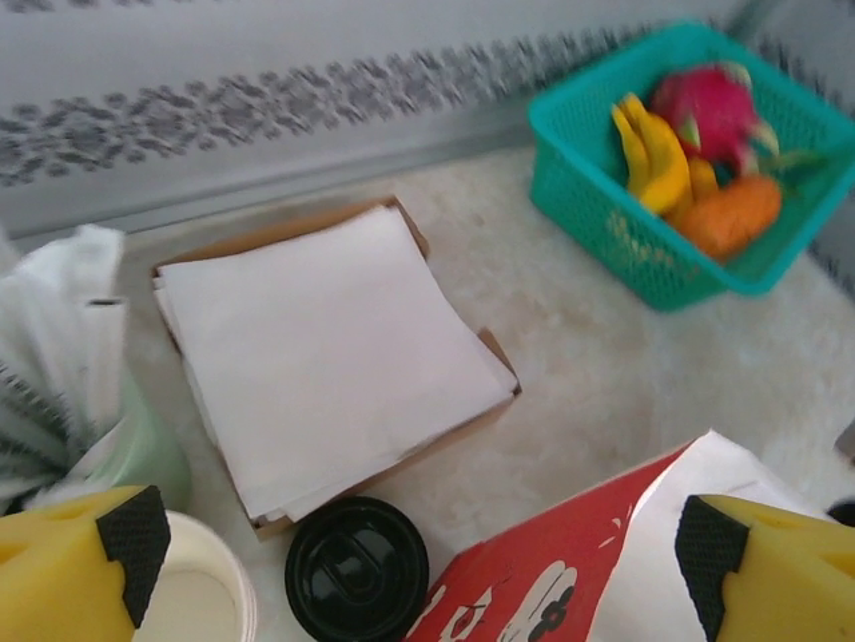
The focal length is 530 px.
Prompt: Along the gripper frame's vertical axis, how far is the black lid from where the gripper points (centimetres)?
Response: A correction of 21.4 centimeters down.

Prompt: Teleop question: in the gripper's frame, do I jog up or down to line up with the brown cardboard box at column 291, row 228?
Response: Move the gripper down.

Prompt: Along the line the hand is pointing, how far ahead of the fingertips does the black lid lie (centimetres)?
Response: Approximately 17.3 centimeters.

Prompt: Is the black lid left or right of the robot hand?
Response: Easy: left.

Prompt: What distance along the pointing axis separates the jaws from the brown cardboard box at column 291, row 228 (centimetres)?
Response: Around 34.7 centimeters forward.

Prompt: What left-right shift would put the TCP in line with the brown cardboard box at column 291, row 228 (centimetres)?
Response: It comes to 10.6 centimeters to the left.

